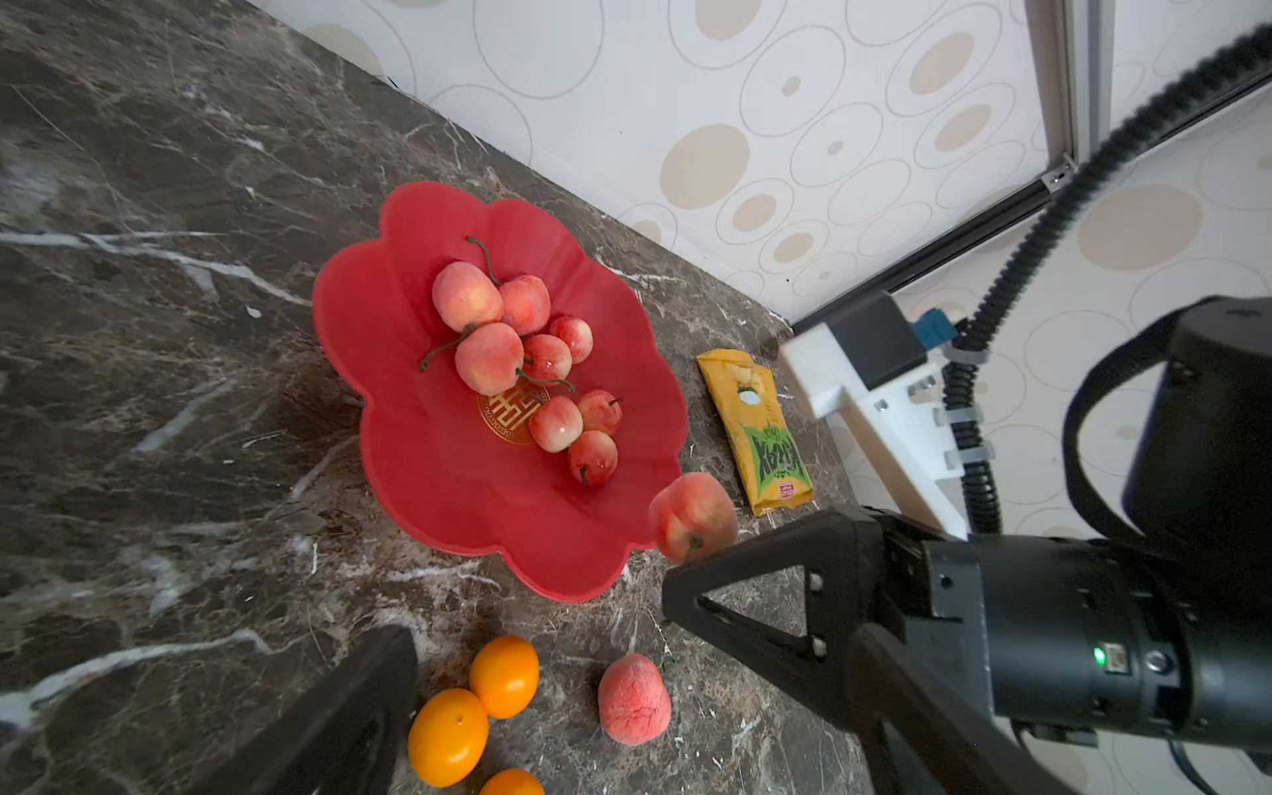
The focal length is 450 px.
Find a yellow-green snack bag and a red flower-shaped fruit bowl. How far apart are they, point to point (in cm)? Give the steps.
Yellow-green snack bag: pixel (739, 382), depth: about 52.7 cm
Red flower-shaped fruit bowl: pixel (470, 487), depth: about 26.1 cm
Offset across the image: about 23.2 cm
Depth offset = 52.7 - 26.1 = 26.6 cm
Distance = sqrt(offset across the image^2 + depth offset^2) = sqrt(23.2^2 + 26.6^2) = 35.3 cm
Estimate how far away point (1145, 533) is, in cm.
13.7
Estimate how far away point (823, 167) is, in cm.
55.0
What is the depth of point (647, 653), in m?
0.310
